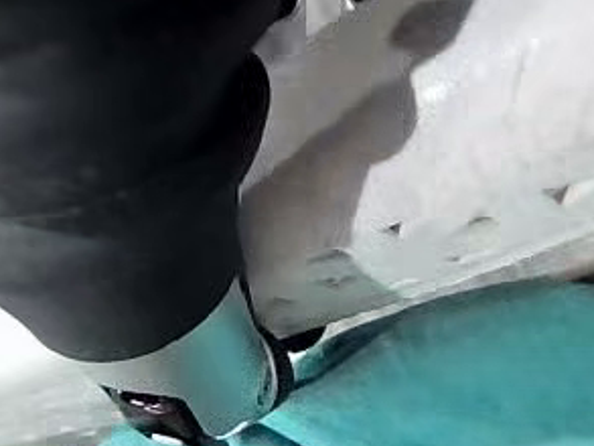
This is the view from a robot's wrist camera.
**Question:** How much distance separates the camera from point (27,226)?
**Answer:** Measured from the camera, point (27,226) is 0.061 m away.

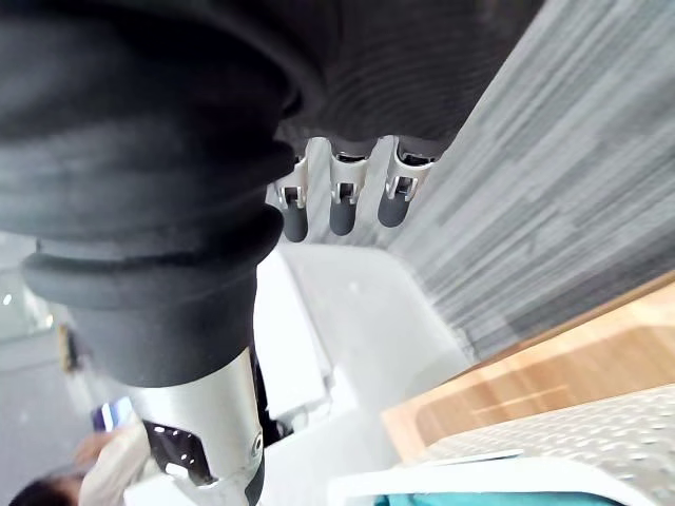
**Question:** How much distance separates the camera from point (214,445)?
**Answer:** Measured from the camera, point (214,445) is 0.070 m away.

